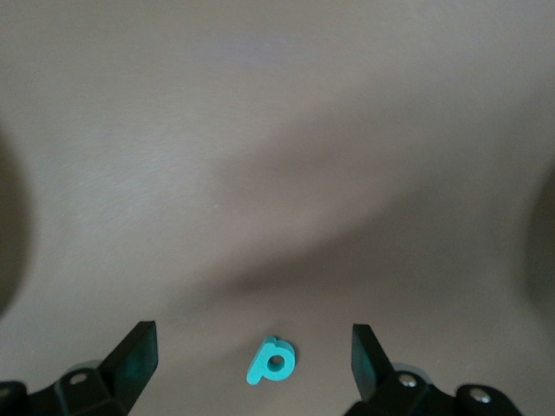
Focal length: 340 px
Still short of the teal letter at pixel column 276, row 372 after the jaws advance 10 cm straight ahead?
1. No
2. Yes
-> 1
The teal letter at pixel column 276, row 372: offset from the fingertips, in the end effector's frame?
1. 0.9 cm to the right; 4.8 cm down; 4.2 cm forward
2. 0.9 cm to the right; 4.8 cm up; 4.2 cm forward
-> 1
